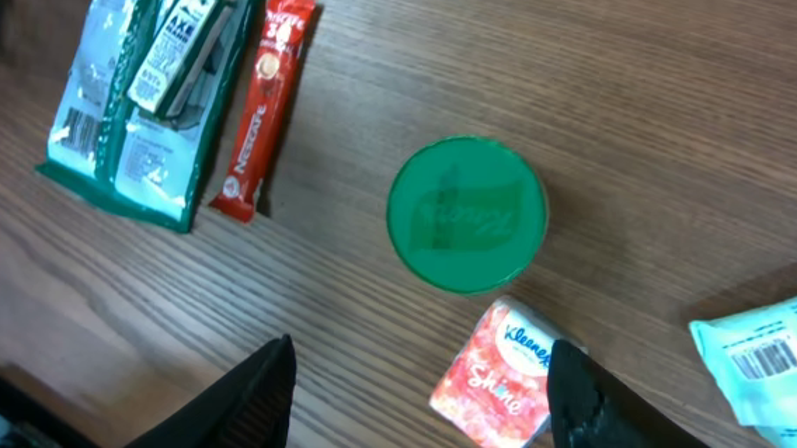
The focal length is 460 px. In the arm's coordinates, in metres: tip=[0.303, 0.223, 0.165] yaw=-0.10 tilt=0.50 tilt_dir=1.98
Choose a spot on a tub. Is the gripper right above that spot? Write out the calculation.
Tub: pixel (467, 214)
Spot straight below the gripper: (481, 282)
Error right in the image ~ -0.006 m
Error up in the image ~ 0.028 m
Image right, in the arm's axes = (cos(yaw), sin(yaw)) = (cos(-0.10), sin(-0.10)) = (0.995, -0.100)
Image up, in the arm's axes = (-sin(yaw), cos(yaw)) = (0.100, 0.995)
Move = error right * image right + error up * image up = -0.006 * (0.995, -0.100) + 0.028 * (0.100, 0.995) = (-0.003, 0.028) m
Target = tip + move = (0.303, 0.223) + (-0.003, 0.028) = (0.300, 0.251) m
Distance to move = sqrt((-0.003)**2 + 0.028**2) = 0.028 m
Lined up (within 0.02 m)? 0.028 >= 0.02, so no
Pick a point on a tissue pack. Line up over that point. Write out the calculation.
Tissue pack: pixel (493, 371)
Spot straight below the gripper: (481, 282)
Error right in the image ~ -0.001 m
Error up in the image ~ -0.058 m
Image right, in the arm's axes = (cos(yaw), sin(yaw)) = (cos(-0.10), sin(-0.10)) = (0.995, -0.100)
Image up, in the arm's axes = (-sin(yaw), cos(yaw)) = (0.100, 0.995)
Move = error right * image right + error up * image up = -0.001 * (0.995, -0.100) + (-0.058) * (0.100, 0.995) = (-0.007, -0.058) m
Target = tip + move = (0.303, 0.223) + (-0.007, -0.058) = (0.296, 0.165) m
Distance to move = sqrt((-0.007)**2 + (-0.058)**2) = 0.058 m
Lined up before the move (within 0.02 m)? 0.058 >= 0.02, so no
